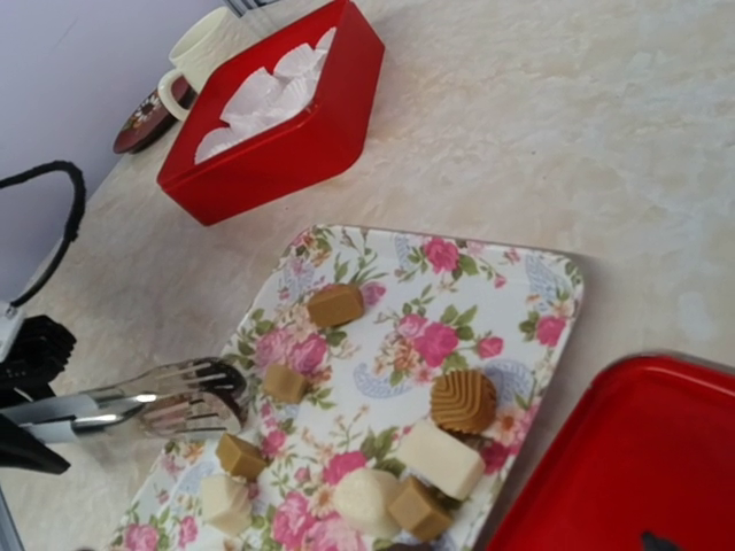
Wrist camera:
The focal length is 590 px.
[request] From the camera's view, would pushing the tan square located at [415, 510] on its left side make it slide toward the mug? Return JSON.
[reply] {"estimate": "no"}
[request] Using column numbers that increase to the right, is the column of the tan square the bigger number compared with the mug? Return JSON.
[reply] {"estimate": "yes"}
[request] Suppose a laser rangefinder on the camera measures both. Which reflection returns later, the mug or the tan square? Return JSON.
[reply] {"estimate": "the mug"}
